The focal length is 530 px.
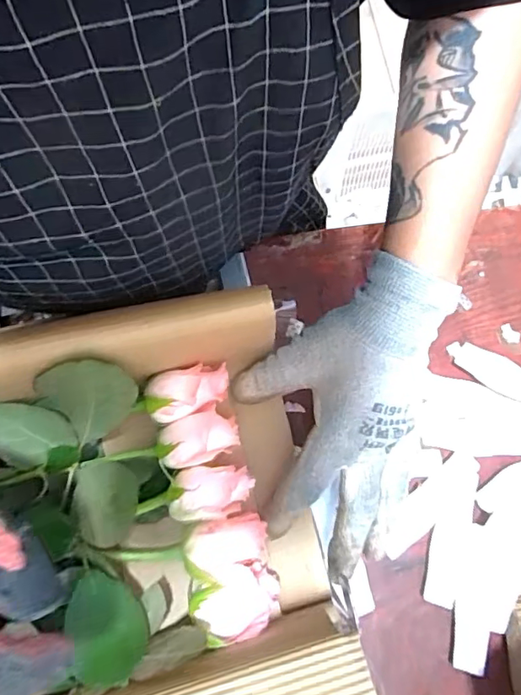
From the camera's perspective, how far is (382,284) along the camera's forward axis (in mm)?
289

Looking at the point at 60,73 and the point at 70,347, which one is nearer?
the point at 60,73

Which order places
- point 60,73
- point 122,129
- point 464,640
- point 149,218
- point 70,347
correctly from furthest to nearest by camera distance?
point 464,640 > point 70,347 > point 149,218 > point 122,129 > point 60,73

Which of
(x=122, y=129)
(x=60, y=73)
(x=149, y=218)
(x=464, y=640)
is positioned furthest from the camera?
(x=464, y=640)

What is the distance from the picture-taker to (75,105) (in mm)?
170

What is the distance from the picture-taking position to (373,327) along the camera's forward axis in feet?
0.950

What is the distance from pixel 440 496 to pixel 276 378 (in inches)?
7.35

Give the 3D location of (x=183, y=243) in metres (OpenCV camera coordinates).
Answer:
(-0.040, -0.054, 0.272)

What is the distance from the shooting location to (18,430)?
308 mm

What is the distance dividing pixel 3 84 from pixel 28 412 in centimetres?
19.2

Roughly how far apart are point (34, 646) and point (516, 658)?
12.73 inches

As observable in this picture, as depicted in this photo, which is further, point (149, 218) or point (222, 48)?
point (149, 218)

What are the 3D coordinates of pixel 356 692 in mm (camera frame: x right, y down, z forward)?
(38, 133, 232)

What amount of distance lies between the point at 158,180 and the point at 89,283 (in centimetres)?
8.5

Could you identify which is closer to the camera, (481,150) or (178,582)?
(481,150)

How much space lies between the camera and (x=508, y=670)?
39.2cm

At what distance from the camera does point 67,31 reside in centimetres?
14.6

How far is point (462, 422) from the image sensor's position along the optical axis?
424mm

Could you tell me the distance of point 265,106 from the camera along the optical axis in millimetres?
202

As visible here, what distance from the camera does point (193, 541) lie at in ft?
1.005

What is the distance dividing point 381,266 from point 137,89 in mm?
170

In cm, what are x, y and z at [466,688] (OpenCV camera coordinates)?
(14.2, 22.9, 39.9)
